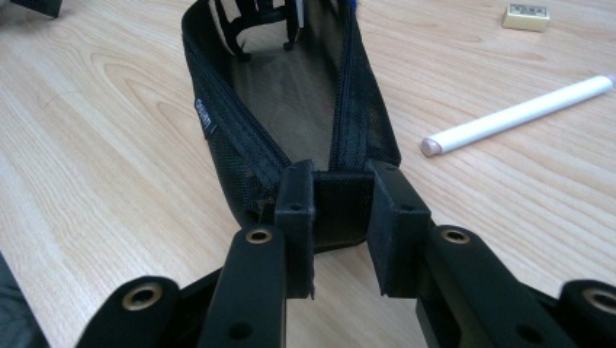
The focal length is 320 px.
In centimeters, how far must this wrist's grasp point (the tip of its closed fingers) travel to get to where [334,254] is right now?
5.7

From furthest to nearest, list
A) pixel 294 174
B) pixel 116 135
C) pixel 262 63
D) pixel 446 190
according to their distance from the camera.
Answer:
pixel 262 63
pixel 116 135
pixel 446 190
pixel 294 174

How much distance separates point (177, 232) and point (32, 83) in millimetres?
224

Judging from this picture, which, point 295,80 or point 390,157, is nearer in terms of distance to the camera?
point 390,157

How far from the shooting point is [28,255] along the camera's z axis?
0.557 feet

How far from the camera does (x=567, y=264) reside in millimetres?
149

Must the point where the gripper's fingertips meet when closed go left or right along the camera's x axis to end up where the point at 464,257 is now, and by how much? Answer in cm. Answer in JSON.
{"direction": "right", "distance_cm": 2.3}

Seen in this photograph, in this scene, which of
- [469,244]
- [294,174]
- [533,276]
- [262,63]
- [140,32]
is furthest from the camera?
[140,32]

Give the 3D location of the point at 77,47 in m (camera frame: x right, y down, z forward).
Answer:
(-0.224, -0.124, 0.306)

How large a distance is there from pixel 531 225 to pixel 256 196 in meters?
0.14

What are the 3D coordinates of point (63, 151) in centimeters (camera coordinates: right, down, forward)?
(-17.0, -1.5, 21.8)

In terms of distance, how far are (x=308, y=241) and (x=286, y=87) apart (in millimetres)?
183

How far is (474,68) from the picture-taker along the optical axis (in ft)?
0.81

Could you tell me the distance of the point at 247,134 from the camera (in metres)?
0.12

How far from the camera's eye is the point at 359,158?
110 millimetres

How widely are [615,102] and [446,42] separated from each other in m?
0.12

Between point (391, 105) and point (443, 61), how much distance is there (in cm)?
7.1

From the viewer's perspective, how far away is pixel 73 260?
166mm

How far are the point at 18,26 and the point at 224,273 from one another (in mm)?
446

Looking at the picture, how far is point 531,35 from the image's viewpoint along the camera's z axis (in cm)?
26.9

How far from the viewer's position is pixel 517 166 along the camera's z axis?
185 mm

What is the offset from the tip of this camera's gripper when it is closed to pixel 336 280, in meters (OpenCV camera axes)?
(0.005, 0.045, 0.038)

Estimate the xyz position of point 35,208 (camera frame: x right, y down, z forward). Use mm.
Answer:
(-164, 21, 189)

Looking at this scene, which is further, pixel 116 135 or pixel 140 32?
pixel 140 32

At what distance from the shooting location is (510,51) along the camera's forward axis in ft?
0.84

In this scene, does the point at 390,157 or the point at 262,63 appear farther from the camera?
the point at 262,63

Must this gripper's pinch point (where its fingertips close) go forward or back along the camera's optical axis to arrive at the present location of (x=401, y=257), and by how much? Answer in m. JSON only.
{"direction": "back", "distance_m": 0.035}
